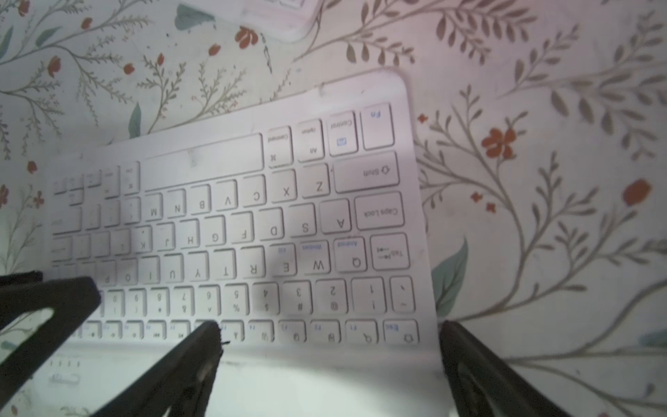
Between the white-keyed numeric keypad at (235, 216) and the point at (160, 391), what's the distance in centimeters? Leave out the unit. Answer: 7.8
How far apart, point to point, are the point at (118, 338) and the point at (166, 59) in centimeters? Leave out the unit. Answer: 16.9
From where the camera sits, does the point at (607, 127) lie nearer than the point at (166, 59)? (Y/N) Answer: Y
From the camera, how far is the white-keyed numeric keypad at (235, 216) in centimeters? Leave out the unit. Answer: 13.0
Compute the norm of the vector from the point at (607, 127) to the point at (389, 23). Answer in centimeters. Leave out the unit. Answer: 9.9
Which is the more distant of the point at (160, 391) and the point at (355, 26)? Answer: point at (355, 26)
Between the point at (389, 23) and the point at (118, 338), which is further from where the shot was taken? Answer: point at (118, 338)
